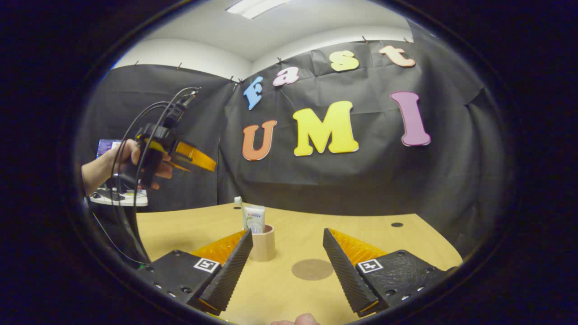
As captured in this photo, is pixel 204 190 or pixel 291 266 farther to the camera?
pixel 204 190

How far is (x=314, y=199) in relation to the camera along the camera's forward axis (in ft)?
2.312

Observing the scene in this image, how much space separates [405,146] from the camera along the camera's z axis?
460mm

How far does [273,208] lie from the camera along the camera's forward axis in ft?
2.729

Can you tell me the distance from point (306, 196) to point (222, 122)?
1.160 metres

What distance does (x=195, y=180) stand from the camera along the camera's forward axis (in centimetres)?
103.9

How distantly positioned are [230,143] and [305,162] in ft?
2.453

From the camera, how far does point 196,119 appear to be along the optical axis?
105.9 cm

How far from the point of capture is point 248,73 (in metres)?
1.534

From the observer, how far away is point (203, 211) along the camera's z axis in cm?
71.0

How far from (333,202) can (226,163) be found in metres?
0.897

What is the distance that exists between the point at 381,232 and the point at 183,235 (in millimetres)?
713

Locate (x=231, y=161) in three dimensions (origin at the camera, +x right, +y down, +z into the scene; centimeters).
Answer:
(-47.0, -5.0, 109.3)

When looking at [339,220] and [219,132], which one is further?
[219,132]

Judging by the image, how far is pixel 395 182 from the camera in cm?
49.7

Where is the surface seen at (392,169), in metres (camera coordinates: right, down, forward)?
(0.441, 0.015, 0.503)

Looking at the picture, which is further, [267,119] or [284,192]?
[267,119]

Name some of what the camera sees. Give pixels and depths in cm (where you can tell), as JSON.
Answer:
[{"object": "pale cup", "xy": [263, 246], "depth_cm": 29.3}, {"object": "wooden desktop", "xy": [280, 289]}, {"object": "round brown coaster", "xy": [312, 269], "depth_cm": 24.2}, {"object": "toothbrush", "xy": [239, 208]}, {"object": "monitor", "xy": [108, 146]}, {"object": "toothpaste tube", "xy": [255, 219], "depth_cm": 30.8}]
